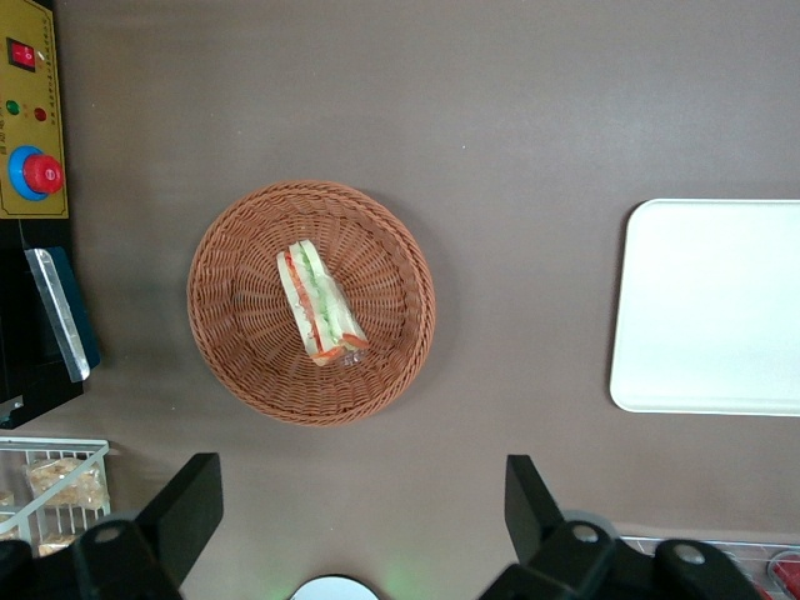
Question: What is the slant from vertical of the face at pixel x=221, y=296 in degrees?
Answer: 32

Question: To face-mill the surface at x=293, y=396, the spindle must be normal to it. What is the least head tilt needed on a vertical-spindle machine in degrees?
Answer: 48

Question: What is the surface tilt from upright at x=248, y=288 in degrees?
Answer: 88

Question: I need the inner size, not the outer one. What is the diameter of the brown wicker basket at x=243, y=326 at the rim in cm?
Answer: 27

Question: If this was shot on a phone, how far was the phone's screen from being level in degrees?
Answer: 13

